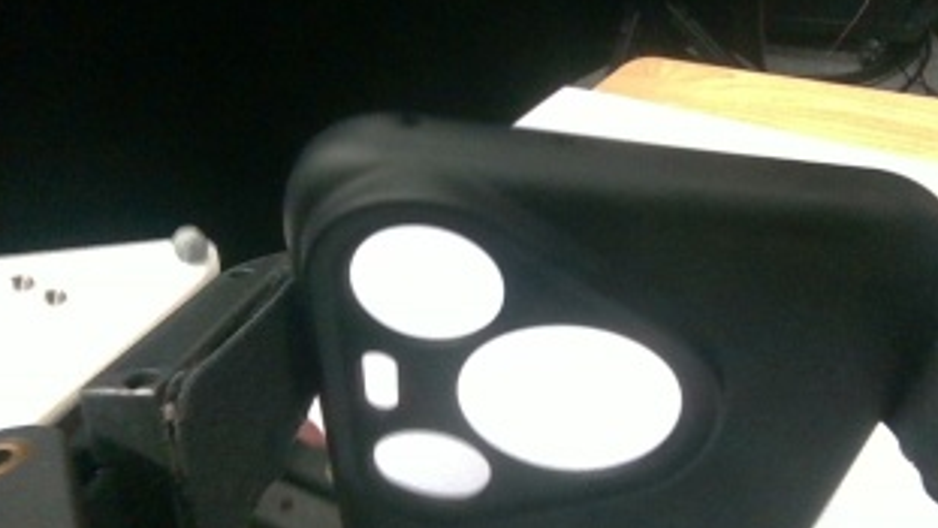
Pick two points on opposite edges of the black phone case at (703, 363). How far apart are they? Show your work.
True span: about 7.6 cm
Edge pixels: (321, 363), (918, 363)
Apparent span = 918 - 321 = 597 px
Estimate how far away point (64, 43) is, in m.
0.822
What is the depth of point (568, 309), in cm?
7.9
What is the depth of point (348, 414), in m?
0.088
